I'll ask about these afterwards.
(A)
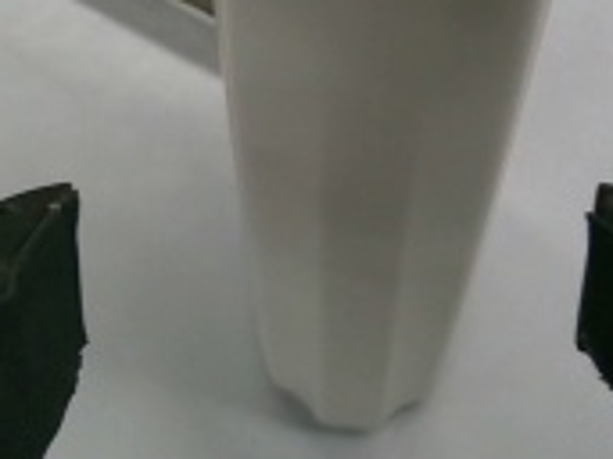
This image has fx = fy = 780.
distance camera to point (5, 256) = 8 cm
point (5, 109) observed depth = 25 cm
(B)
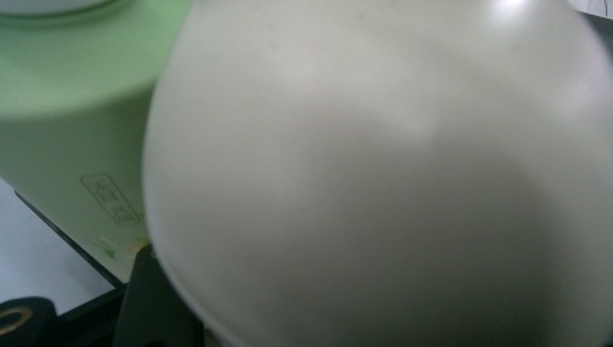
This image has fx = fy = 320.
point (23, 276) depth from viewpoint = 23 cm
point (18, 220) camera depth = 25 cm
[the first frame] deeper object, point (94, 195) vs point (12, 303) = Point (94, 195)
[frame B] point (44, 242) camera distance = 24 cm
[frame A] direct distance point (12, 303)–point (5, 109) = 19 cm
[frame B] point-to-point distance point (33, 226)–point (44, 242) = 2 cm
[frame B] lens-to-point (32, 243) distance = 24 cm
